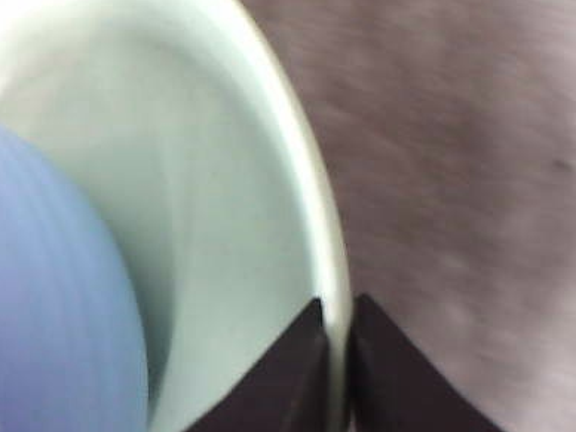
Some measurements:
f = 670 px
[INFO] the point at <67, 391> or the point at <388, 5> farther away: The point at <388, 5>.
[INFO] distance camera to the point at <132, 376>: 14cm.
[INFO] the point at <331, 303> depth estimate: 11cm.
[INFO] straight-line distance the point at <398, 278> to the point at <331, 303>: 7cm.
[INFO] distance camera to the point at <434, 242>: 17cm.
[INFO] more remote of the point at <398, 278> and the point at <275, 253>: The point at <398, 278>.
